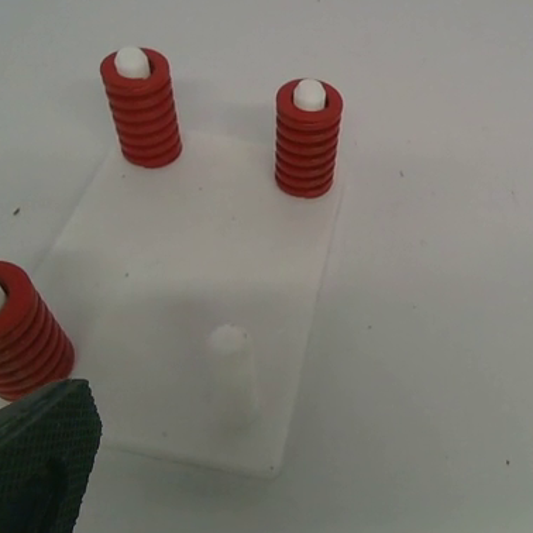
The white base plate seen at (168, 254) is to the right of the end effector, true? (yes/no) No.
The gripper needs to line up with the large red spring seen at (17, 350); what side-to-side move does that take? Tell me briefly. Just about 4.3 inches left.
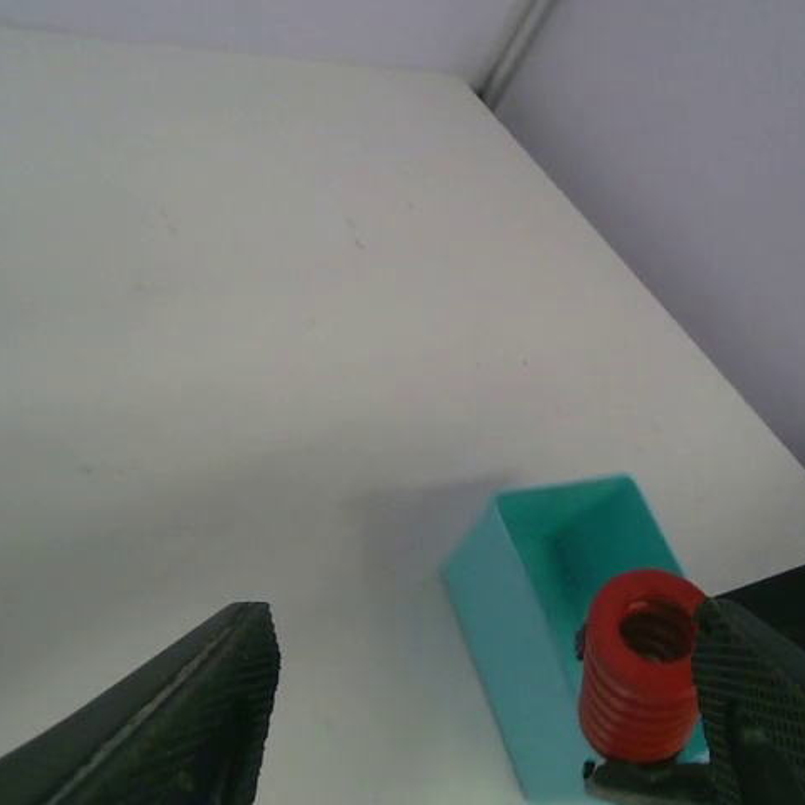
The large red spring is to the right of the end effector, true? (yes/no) Yes.
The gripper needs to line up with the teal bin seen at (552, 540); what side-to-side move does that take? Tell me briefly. Just about 1.9 inches right.
